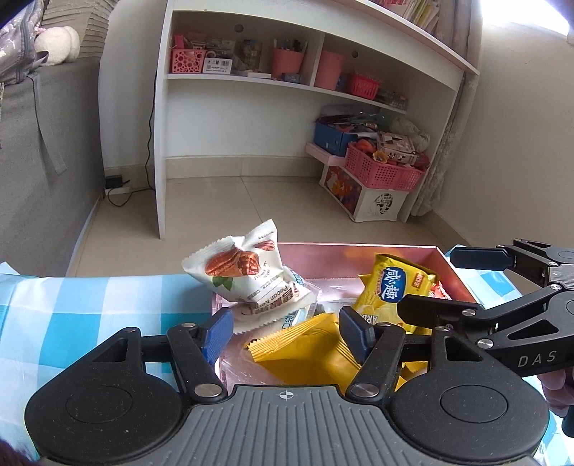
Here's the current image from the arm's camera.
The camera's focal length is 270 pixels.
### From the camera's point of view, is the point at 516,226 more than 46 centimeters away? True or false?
True

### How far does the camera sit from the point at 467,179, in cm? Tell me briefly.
The point at 467,179 lies at roughly 85.2 centimeters from the camera.

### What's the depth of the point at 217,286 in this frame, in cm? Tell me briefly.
Along the camera's viewing axis, the point at 217,286 is 17.1 centimeters out.

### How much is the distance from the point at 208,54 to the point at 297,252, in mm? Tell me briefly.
The Euclidean distance from the point at 208,54 to the point at 297,252 measures 784 millimeters.

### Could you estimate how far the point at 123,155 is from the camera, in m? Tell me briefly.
From the lens, the point at 123,155 is about 0.829 meters away.

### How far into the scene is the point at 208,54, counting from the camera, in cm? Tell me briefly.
From where the picture was taken, the point at 208,54 is about 65.7 centimeters away.

